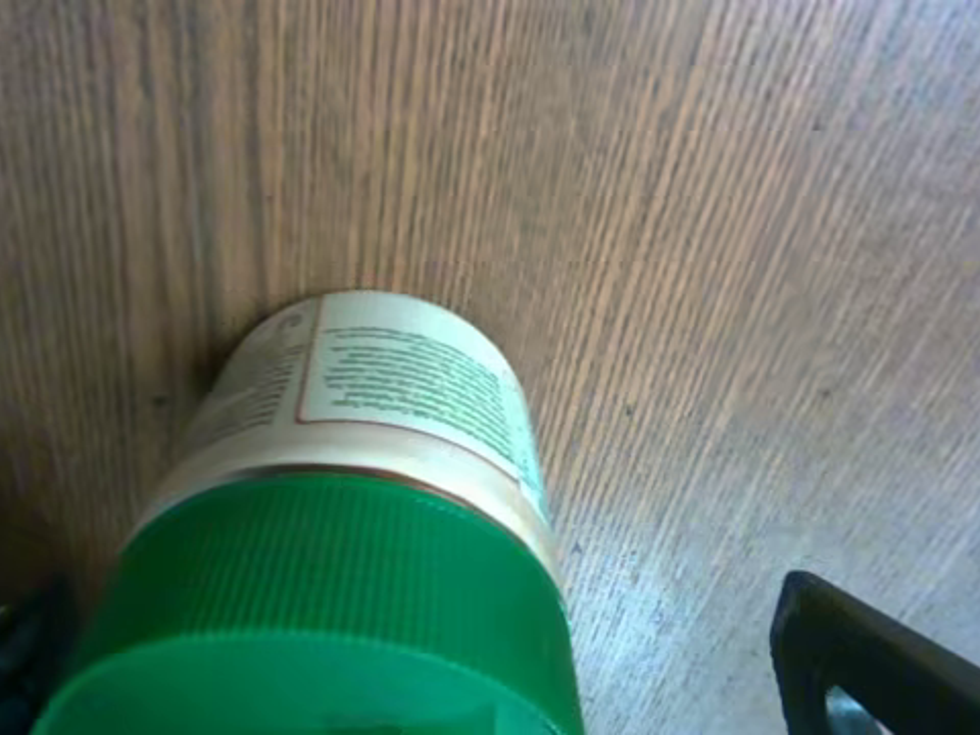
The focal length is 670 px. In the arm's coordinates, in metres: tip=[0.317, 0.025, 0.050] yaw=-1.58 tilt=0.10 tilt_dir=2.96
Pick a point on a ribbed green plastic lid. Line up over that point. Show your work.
Ribbed green plastic lid: pixel (317, 623)
Where the gripper would land: (440, 388)
Error right in the image ~ -0.011 m
Error up in the image ~ 0.024 m, after correcting for the viewing angle (in raw pixels, the point is below the landing spot)
Image right, in the arm's axes = (cos(yaw), sin(yaw)) = (cos(-1.58), sin(-1.58)) = (-0.009, -1.000)
Image up, in the arm's axes = (-sin(yaw), cos(yaw)) = (1.000, -0.009)
Move = error right * image right + error up * image up = -0.011 * (-0.009, -1.000) + 0.024 * (1.000, -0.009) = (0.024, 0.011) m
Goal = tip + move = (0.317, 0.025) + (0.024, 0.011) = (0.341, 0.036) m
Distance to move = sqrt(0.024**2 + 0.011**2) = 0.026 m
Lined up already (within 0.02 m)? 0.026 >= 0.02, so no
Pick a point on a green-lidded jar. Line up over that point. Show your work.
Green-lidded jar: pixel (378, 429)
Where the gripper would land: (440, 388)
Error right in the image ~ -0.008 m
Error up in the image ~ 0.026 m, after correcting for the viewing angle (in raw pixels, the point is below the landing spot)
Image right, in the arm's axes = (cos(yaw), sin(yaw)) = (cos(-1.58), sin(-1.58)) = (-0.009, -1.000)
Image up, in the arm's axes = (-sin(yaw), cos(yaw)) = (1.000, -0.009)
Move = error right * image right + error up * image up = -0.008 * (-0.009, -1.000) + 0.026 * (1.000, -0.009) = (0.026, 0.008) m
Goal = tip + move = (0.317, 0.025) + (0.026, 0.008) = (0.343, 0.033) m
Distance to move = sqrt(0.026**2 + 0.008**2) = 0.027 m
Lined up already (within 0.02 m)? 0.027 >= 0.02, so no
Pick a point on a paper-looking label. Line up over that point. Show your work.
Paper-looking label: pixel (411, 378)
Where the gripper would land: (440, 388)
Error right in the image ~ -0.004 m
Error up in the image ~ 0.025 m
Image right, in the arm's axes = (cos(yaw), sin(yaw)) = (cos(-1.58), sin(-1.58)) = (-0.009, -1.000)
Image up, in the arm's axes = (-sin(yaw), cos(yaw)) = (1.000, -0.009)
Move = error right * image right + error up * image up = -0.004 * (-0.009, -1.000) + 0.025 * (1.000, -0.009) = (0.025, 0.004) m
Goal = tip + move = (0.317, 0.025) + (0.025, 0.004) = (0.342, 0.029) m
Distance to move = sqrt(0.025**2 + 0.004**2) = 0.025 m
Lined up already (within 0.02 m)? 0.025 >= 0.02, so no
